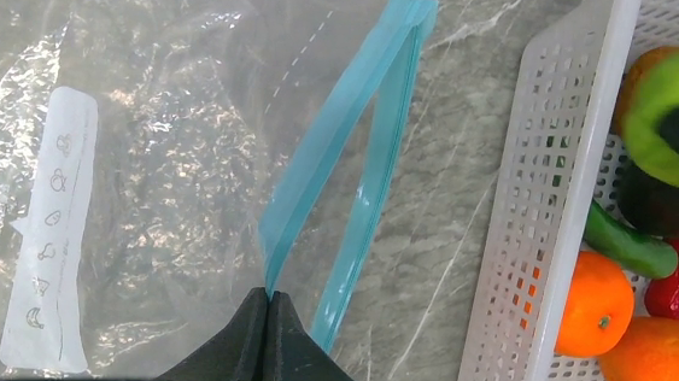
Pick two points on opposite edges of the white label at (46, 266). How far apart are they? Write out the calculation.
Physical size ≈ 15.9 cm
Opposite edges: (42, 369), (54, 91)
Size in the image = √((54 − 42)² + (369 − 91)²) = 278 px
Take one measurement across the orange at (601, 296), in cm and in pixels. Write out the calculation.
Physical size ≈ 6.7 cm
Opposite edges: (587, 356), (611, 261)
Size in the image = √((611 − 587)² + (356 − 261)²) = 98 px
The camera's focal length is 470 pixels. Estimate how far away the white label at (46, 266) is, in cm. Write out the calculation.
Depth = focal length × physical size ÷ size in the image = 470 × 15.9 ÷ 278 = 26.9 cm
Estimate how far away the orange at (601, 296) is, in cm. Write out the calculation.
Depth = focal length × physical size ÷ size in the image = 470 × 6.7 ÷ 98 = 32.1 cm
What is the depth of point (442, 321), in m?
0.35
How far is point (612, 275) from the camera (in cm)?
31.3
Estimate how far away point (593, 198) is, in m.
0.34
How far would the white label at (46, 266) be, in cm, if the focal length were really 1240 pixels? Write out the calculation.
Depth = focal length × physical size ÷ size in the image = 1240 × 15.9 ÷ 278 = 70.9 cm
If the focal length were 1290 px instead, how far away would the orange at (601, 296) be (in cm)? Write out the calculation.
Depth = focal length × physical size ÷ size in the image = 1290 × 6.7 ÷ 98 = 88.2 cm
